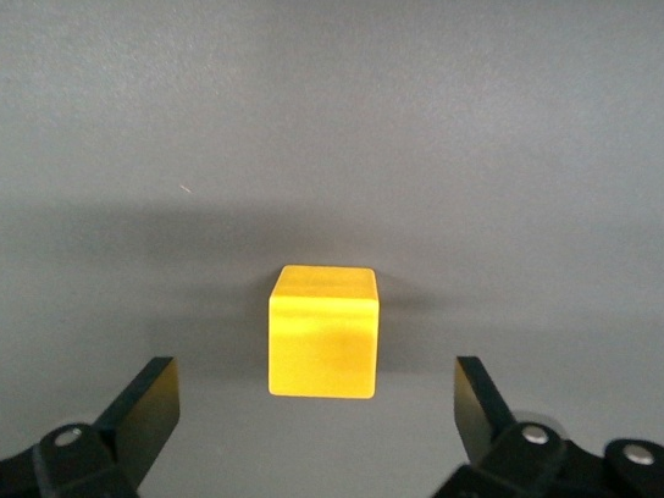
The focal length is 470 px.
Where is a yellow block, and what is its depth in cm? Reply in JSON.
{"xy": [325, 332], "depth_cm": 21.2}
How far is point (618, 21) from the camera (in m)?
0.24
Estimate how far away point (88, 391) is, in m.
0.28
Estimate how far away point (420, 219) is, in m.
0.26
